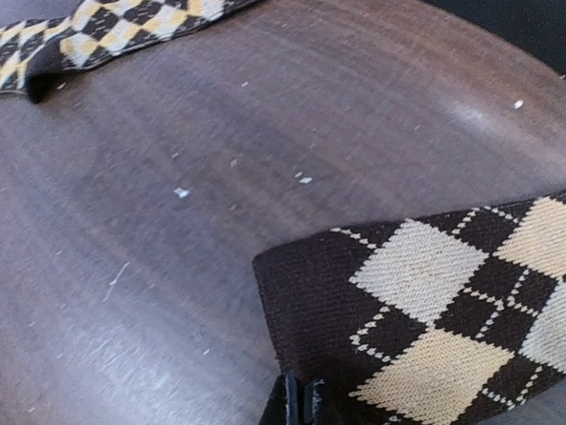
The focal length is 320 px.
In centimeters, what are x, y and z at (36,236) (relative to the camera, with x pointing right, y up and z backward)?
(-11.8, -1.1, -12.3)

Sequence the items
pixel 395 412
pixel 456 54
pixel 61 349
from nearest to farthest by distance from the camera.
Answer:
pixel 395 412 < pixel 61 349 < pixel 456 54

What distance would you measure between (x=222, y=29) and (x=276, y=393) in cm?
16.6

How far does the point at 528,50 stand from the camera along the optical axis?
0.130 metres

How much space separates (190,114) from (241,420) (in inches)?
4.84

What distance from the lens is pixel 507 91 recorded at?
4.93 inches

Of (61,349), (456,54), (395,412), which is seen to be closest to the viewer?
(395,412)

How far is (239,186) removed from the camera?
12.0 cm

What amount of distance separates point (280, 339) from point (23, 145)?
0.176 metres

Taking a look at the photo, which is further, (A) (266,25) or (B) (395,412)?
(A) (266,25)

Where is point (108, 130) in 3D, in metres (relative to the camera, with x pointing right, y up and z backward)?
(-0.084, 0.040, -0.137)

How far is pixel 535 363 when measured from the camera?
8.1 cm

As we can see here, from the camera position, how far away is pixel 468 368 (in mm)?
86

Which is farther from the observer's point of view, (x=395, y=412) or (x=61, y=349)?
(x=61, y=349)

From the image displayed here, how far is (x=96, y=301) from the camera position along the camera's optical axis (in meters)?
0.111

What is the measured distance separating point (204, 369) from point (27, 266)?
0.101m

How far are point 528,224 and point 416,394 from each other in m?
0.075

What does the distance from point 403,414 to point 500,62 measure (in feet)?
0.560

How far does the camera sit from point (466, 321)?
91mm

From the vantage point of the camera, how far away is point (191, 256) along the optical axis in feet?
0.372

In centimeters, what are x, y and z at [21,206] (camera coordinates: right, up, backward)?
(-13.6, 0.4, -13.0)

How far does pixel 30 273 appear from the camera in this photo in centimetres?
11.8

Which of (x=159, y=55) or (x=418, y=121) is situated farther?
(x=159, y=55)
